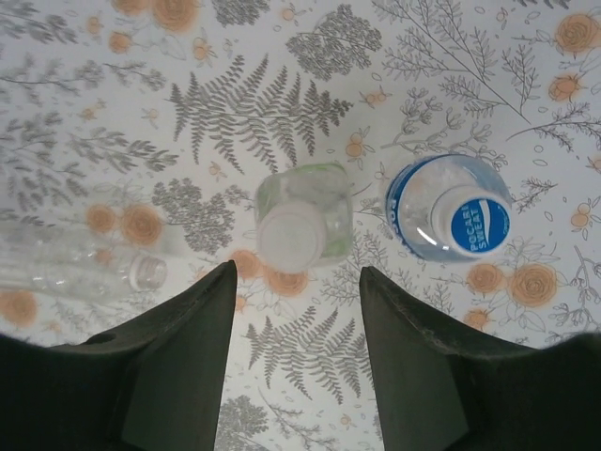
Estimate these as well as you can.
Operator: Seen from the camera, does reaching the blue-label bottle at column 441, row 209 from its right put the hand between the white cap at column 293, row 238 and the blue-label bottle at column 441, row 209?
Robot: no
Operator: Would a gripper entering from the right border of the photo reach the blue-label bottle at column 441, row 209 sooner than one entering from the left border?
Robot: yes
